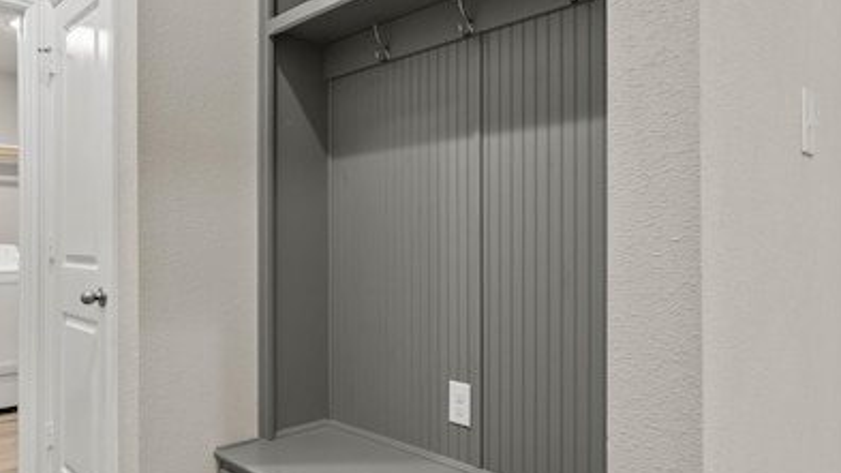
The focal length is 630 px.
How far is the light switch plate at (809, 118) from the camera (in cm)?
110.2
